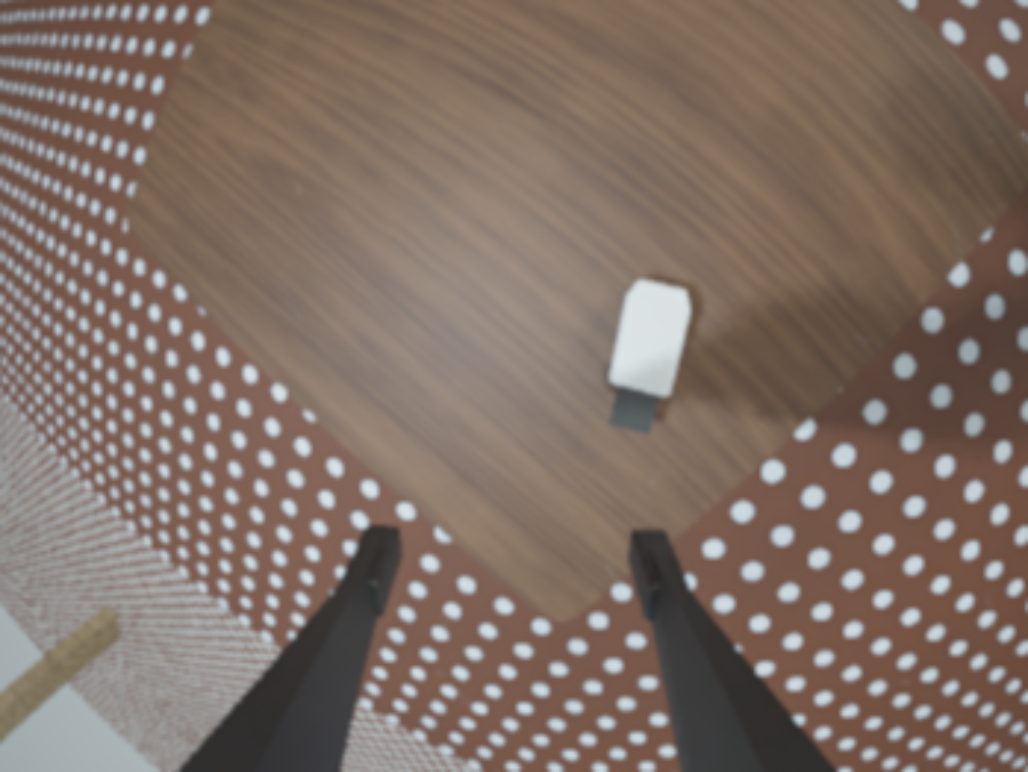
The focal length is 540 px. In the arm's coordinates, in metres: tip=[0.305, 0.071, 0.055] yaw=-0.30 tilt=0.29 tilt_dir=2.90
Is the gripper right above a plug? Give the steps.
Plug: pixel (646, 352)
Where the gripper would land: (586, 416)
Gap right in the image: about 0.023 m
Gap up in the image: about 0.032 m
Image right, in the arm's axes = (cos(yaw), sin(yaw)) = (cos(-0.30), sin(-0.30)) = (0.955, -0.296)
Image up, in the arm's axes = (-sin(yaw), cos(yaw)) = (0.296, 0.955)
Move = gap right * image right + gap up * image up = 0.023 * (0.955, -0.296) + 0.032 * (0.296, 0.955) = (0.031, 0.024) m
Target = tip + move = (0.305, 0.071) + (0.031, 0.024) = (0.336, 0.095) m
Distance to move = sqrt(0.031^2 + 0.024^2) = 0.039 m
Lined up (within 0.02 m)? 0.039 >= 0.02, so no
